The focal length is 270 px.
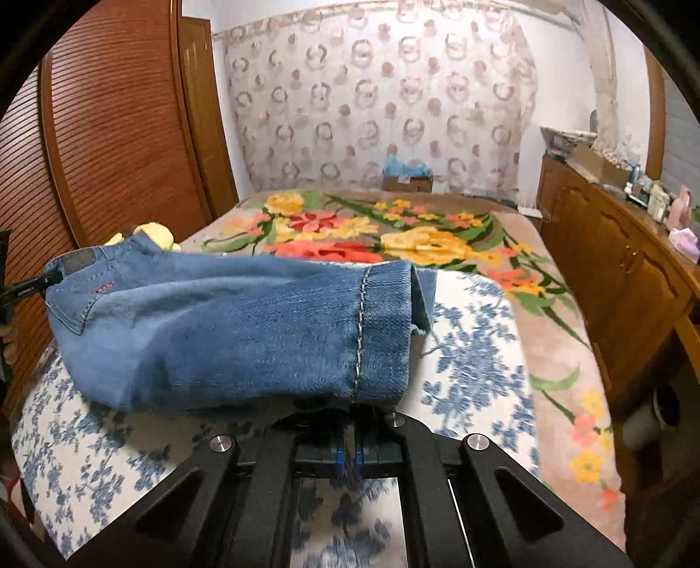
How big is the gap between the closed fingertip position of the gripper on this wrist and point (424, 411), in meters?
0.090

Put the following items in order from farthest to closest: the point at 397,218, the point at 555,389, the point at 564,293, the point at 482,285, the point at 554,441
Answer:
the point at 397,218, the point at 564,293, the point at 555,389, the point at 554,441, the point at 482,285

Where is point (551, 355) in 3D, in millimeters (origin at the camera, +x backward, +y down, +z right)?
(-491, 128, 477)

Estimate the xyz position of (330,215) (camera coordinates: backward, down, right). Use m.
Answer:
(-1.129, -0.368, -0.077)

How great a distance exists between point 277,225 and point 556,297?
106.9 cm

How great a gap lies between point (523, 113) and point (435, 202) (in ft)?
3.662

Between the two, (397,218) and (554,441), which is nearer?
(554,441)

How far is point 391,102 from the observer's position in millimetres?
1467

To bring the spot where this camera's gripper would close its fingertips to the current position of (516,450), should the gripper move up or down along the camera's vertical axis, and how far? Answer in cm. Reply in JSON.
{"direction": "down", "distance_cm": 7.3}

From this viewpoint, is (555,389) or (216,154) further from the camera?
(216,154)

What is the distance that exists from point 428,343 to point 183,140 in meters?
1.374

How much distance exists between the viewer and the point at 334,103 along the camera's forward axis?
5.059 feet

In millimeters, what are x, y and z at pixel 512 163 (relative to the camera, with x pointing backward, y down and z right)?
(-1464, -964, 1156)

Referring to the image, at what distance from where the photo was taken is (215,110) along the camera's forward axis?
1529mm

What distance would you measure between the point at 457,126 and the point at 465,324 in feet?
5.970

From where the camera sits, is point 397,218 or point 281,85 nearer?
point 397,218

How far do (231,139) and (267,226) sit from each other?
1.442 meters

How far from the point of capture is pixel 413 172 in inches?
64.45

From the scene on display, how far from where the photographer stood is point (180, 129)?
35.65 inches

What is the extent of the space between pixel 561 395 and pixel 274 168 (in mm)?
2289

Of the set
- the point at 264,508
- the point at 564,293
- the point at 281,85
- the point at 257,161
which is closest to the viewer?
the point at 264,508

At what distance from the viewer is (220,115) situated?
160.4 centimetres

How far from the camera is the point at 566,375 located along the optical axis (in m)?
0.445

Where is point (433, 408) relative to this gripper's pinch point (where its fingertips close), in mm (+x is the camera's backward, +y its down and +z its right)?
(-54, 44, 63)

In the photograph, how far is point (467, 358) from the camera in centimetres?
21.6

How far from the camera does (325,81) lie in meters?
1.431

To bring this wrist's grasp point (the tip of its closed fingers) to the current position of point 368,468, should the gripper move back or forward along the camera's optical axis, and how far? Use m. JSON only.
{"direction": "back", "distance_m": 0.062}
